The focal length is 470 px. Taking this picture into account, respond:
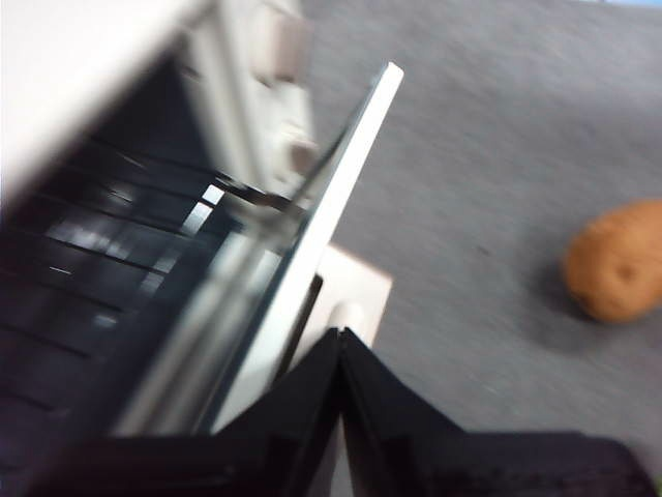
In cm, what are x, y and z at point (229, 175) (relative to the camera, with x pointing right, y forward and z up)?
(-6.2, 26.6, 4.2)

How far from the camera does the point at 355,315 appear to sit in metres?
0.162

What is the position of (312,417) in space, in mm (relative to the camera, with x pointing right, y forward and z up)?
(-5, 84, -30)

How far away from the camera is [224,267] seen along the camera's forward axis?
0.894ft

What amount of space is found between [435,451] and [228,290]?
0.236m

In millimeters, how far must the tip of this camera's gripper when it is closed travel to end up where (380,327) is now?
187

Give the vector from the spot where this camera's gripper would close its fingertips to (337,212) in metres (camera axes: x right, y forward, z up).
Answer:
(-0.001, 0.013, 0.040)

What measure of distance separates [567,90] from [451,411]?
31.3 cm

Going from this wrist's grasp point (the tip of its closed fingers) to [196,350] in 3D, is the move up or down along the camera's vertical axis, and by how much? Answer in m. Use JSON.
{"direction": "down", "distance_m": 0.026}

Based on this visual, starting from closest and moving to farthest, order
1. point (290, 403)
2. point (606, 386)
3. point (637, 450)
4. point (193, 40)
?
1. point (290, 403)
2. point (193, 40)
3. point (637, 450)
4. point (606, 386)

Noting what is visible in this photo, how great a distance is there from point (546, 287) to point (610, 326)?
44mm

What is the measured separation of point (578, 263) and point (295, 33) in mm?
213

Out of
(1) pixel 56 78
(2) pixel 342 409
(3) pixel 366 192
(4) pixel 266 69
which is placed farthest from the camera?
(3) pixel 366 192

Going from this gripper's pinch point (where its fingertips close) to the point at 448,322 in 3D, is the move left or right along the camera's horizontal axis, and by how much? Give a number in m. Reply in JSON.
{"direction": "right", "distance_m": 0.070}

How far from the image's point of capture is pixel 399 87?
17.42 inches

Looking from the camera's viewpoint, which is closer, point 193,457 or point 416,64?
point 193,457

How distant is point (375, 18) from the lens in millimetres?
512

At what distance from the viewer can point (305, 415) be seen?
3.33 inches

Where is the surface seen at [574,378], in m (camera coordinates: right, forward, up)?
(0.141, 0.282, -0.077)

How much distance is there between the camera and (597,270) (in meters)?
0.277

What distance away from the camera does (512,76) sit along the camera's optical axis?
440mm

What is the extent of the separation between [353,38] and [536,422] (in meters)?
0.401

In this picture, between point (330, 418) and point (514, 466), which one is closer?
point (514, 466)

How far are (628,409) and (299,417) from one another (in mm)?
262

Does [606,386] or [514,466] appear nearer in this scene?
[514,466]

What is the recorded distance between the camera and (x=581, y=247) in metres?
0.294

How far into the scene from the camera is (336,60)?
18.67 inches
